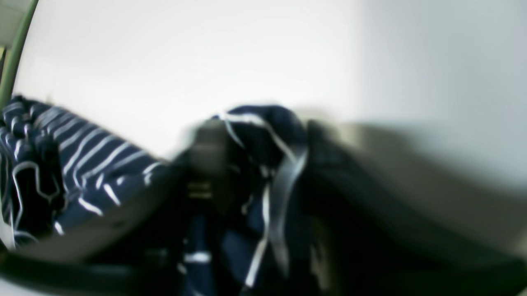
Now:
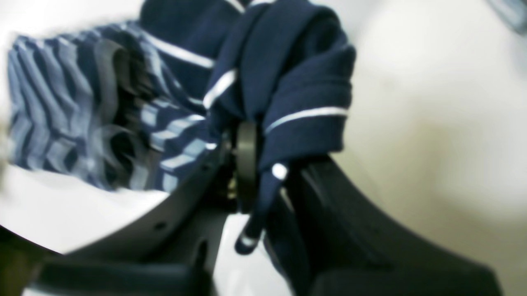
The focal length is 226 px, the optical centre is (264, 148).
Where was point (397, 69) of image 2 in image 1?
out of view
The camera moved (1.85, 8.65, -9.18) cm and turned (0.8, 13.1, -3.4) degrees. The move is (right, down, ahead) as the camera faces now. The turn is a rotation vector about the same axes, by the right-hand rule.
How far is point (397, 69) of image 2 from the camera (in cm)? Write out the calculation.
Same point in image 1: out of view, so can't triangulate
Depth by eye ≈ 19.0 cm
